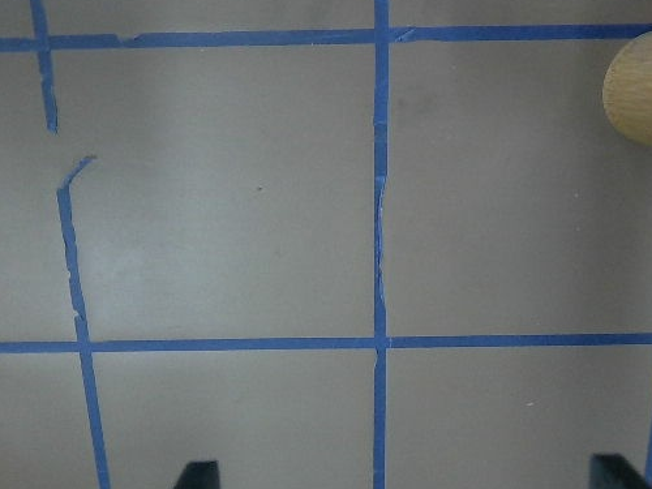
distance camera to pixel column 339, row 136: 0.45 m
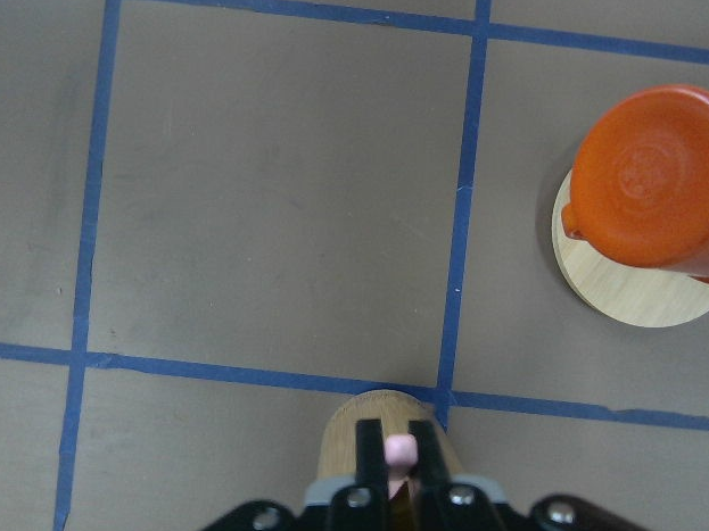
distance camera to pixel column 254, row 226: 0.34 m
